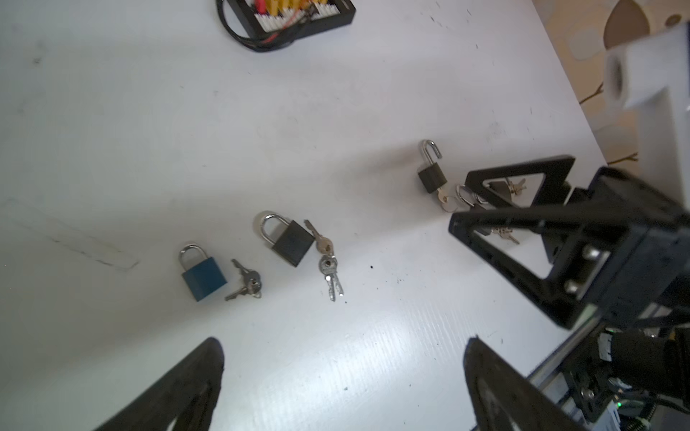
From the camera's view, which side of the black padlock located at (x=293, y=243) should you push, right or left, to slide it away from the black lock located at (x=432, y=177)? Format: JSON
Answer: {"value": "right"}
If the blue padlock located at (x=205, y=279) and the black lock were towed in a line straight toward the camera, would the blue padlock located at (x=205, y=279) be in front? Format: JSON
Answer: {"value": "yes"}
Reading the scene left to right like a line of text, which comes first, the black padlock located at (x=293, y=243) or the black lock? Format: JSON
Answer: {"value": "the black padlock"}
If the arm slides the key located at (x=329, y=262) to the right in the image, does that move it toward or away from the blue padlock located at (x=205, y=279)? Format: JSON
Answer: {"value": "away from"}
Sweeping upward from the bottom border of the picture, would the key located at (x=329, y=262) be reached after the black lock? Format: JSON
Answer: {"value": "no"}
